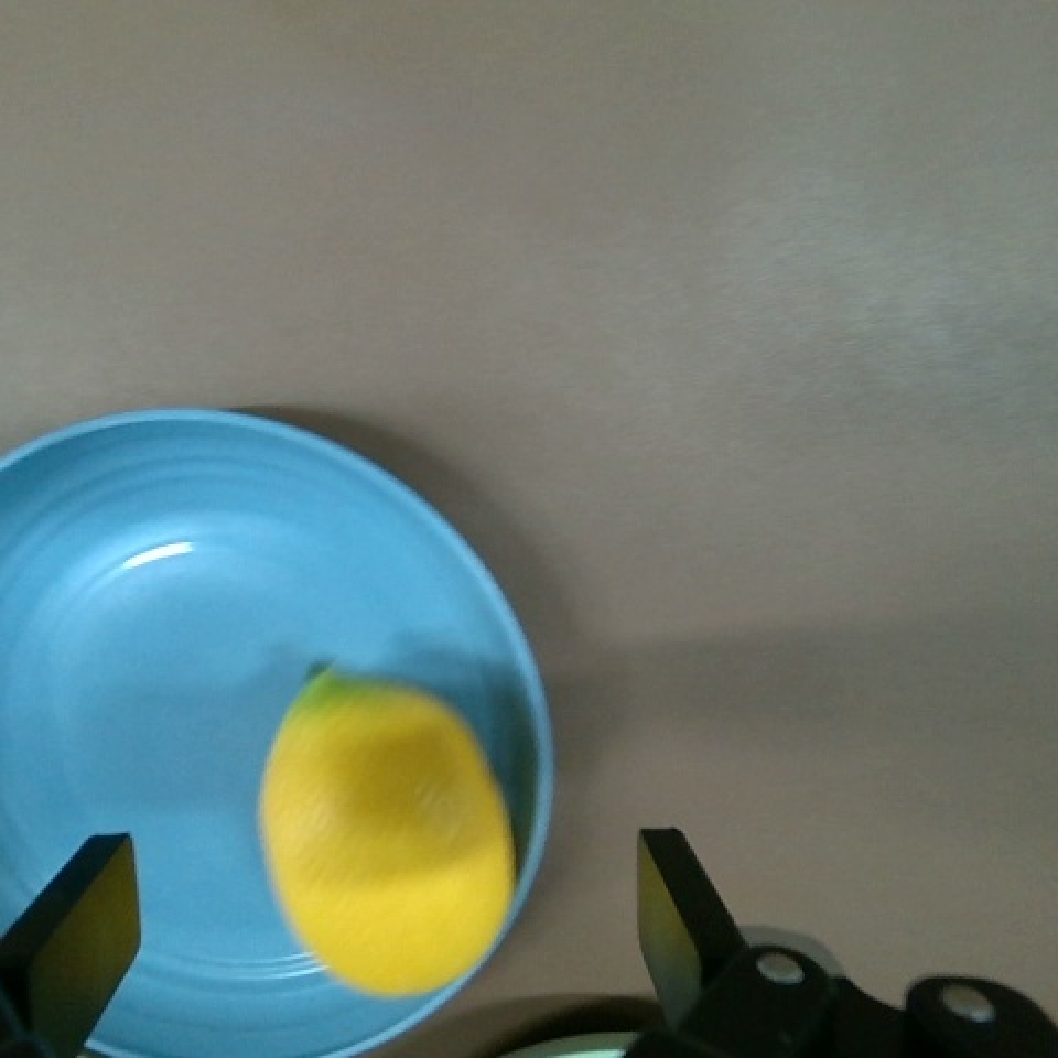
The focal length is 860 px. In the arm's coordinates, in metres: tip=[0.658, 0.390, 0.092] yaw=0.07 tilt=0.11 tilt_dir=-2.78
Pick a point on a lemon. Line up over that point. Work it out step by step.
Lemon: at (389, 834)
Where the gripper would land: (427, 727)
Offset right in the picture ≈ -0.009 m
Offset up in the picture ≈ -0.022 m
Picture right, in the arm's axes = (cos(yaw), sin(yaw)) = (cos(0.07), sin(0.07)) = (0.998, 0.070)
Picture up, in the arm's axes = (-sin(yaw), cos(yaw)) = (-0.070, 0.998)
Move = offset right × picture right + offset up × picture up = -0.009 × (0.998, 0.070) + (-0.022) × (-0.070, 0.998) = (-0.007, -0.023) m
New position = tip + move = (0.658, 0.390) + (-0.007, -0.023) = (0.651, 0.367) m
Length of the move = √((-0.007)² + (-0.023)²) = 0.024 m
Lined up to begin with (within 0.02 m)? 0.024 ≥ 0.02, so no
